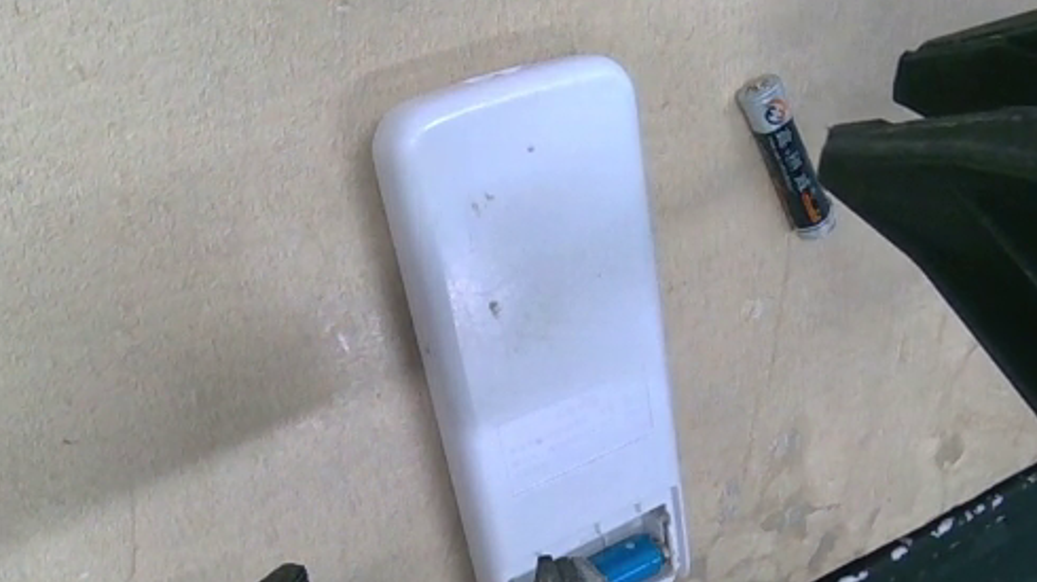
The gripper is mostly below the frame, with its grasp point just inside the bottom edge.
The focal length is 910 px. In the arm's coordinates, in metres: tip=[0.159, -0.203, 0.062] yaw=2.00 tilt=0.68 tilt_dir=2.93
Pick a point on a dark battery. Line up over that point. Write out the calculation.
Dark battery: pixel (765, 94)
Where the gripper would land: (332, 463)
Offset right in the picture ≈ 0.106 m
Offset up in the picture ≈ 0.077 m
Picture right, in the arm's axes = (cos(yaw), sin(yaw)) = (cos(2.00), sin(2.00)) = (-0.416, 0.909)
Picture up, in the arm's axes = (-sin(yaw), cos(yaw)) = (-0.909, -0.416)
Move = offset right · picture right + offset up · picture up = 0.106 · (-0.416, 0.909) + 0.077 · (-0.909, -0.416) = (-0.114, 0.064) m
New position = tip + move = (0.159, -0.203) + (-0.114, 0.064) = (0.045, -0.139) m
Length of the move = √((-0.114)² + 0.064²) = 0.131 m
Already lined up (within 0.02 m)? 0.131 ≥ 0.02, so no
